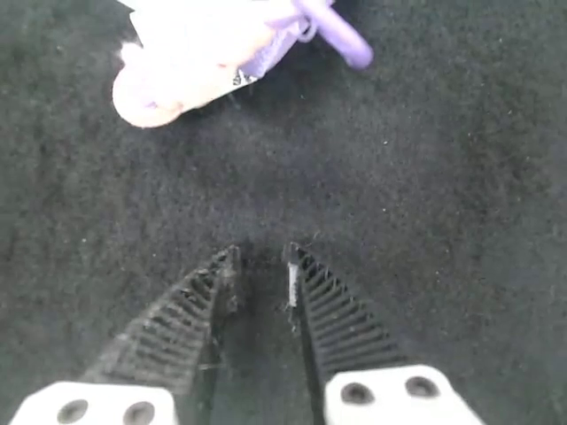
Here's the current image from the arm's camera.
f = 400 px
Operator: Between the surface at (141,78) and the surface at (515,63), which is nearer the lens? Answer in a sentence.
Robot: I'd say the surface at (141,78).
Operator: Between the surface at (286,237) and the surface at (356,319), which is nearer the lens? Answer in a sentence.
Robot: I'd say the surface at (356,319).
Operator: How far from the camera would you say the surface at (253,163) is? Answer in a sentence.
Robot: It's 13.1 cm away.
Operator: How much distance separates the camera from the surface at (30,122)? Answer in a sentence.
Robot: I'd estimate 12.2 cm.
Operator: what depth is the surface at (89,124) at
Tell me briefly.
Robot: Depth: 12.2 cm.
Operator: Give me the direct distance from the surface at (356,319) to the surface at (515,63). Tell me briefly.
Robot: Just about 11.4 cm.
